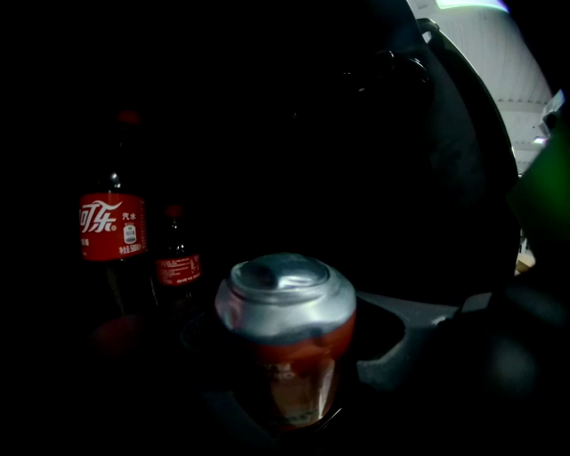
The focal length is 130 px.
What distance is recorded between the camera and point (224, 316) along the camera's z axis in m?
0.066

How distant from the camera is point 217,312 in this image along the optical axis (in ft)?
0.228

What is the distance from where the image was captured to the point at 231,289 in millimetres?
75

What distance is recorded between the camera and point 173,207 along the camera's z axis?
12.8cm

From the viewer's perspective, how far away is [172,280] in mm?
116
